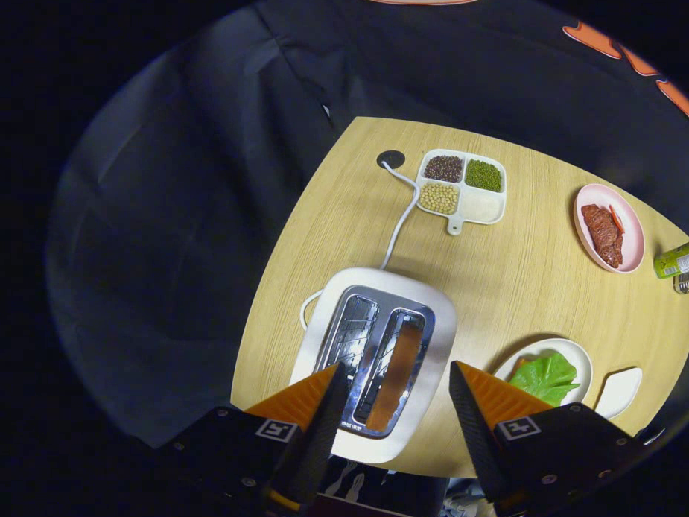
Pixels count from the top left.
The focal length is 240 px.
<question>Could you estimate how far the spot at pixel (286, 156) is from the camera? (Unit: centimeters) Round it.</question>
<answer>78 cm</answer>
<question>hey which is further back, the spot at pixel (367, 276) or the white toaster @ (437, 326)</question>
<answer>the spot at pixel (367, 276)</answer>
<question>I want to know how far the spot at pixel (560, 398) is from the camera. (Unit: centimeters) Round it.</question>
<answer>20 cm</answer>
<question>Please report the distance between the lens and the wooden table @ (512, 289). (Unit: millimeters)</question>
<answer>309 mm</answer>
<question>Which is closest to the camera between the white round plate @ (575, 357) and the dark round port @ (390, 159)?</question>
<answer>the white round plate</answer>
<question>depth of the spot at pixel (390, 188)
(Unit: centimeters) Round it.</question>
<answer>43 cm</answer>
